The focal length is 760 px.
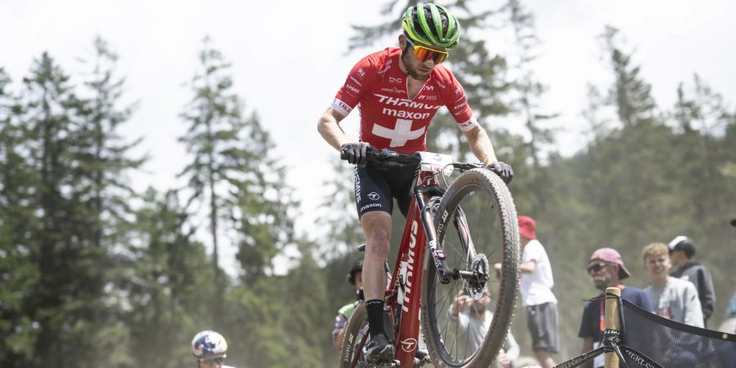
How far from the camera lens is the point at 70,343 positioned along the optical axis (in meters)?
38.6

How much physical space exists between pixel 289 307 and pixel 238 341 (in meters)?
3.60

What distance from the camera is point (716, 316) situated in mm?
47594

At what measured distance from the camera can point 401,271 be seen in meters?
5.25

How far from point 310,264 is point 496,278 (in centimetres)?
4469

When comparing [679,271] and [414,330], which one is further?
[679,271]

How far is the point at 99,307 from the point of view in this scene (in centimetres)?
3947

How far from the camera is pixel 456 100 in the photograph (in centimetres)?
562

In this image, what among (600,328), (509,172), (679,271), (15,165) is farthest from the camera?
(15,165)

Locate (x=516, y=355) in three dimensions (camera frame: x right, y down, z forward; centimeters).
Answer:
(158, 182, 805)

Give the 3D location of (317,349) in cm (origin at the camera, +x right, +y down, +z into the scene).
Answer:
(-299, 985, 4509)

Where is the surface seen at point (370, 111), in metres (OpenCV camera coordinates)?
(0.02, -0.52, 5.47)

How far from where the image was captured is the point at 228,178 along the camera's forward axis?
136 ft

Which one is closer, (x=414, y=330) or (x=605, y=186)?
(x=414, y=330)

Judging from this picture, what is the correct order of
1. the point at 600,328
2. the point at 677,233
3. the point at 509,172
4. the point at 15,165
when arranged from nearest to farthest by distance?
the point at 509,172
the point at 600,328
the point at 15,165
the point at 677,233

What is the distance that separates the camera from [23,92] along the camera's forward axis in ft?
131

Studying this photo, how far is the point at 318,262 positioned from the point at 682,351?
45.7 metres

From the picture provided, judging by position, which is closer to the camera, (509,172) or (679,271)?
(509,172)

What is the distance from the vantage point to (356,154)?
4824mm

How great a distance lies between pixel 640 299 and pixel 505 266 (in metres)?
3.27

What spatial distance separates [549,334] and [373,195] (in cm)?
390

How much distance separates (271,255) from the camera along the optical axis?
44500 mm

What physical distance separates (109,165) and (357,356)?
37.8 metres
